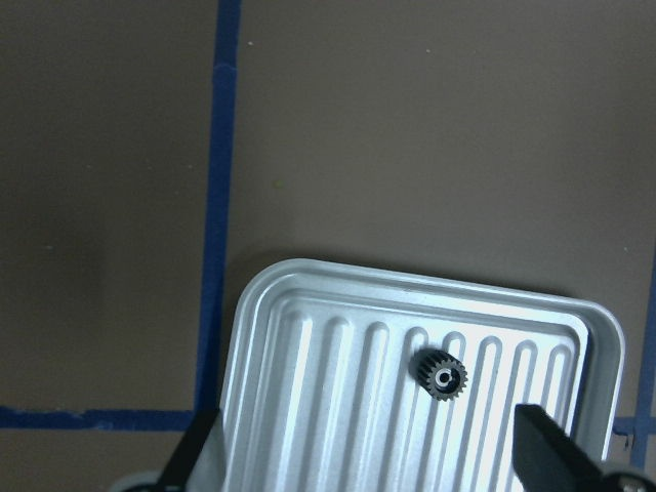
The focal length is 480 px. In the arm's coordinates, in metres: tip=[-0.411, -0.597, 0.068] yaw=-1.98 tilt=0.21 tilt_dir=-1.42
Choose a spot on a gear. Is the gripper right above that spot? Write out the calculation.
Gear: pixel (441, 371)
Going straight down, the gripper lands at: (329, 367)
Error right in the image: about 0.053 m
Error up in the image: about -0.003 m
Image right, in the arm's axes = (cos(yaw), sin(yaw)) = (cos(-1.98), sin(-1.98)) = (-0.398, -0.917)
Image up, in the arm's axes = (-sin(yaw), cos(yaw)) = (0.917, -0.398)
Move = error right * image right + error up * image up = 0.053 * (-0.398, -0.917) + (-0.003) * (0.917, -0.398) = (-0.024, -0.047) m
New position = tip + move = (-0.411, -0.597) + (-0.024, -0.047) = (-0.435, -0.644) m
Length of the move = sqrt((-0.024)^2 + (-0.047)^2) = 0.053 m
Lined up (within 0.02 m)? 0.053 >= 0.02, so no
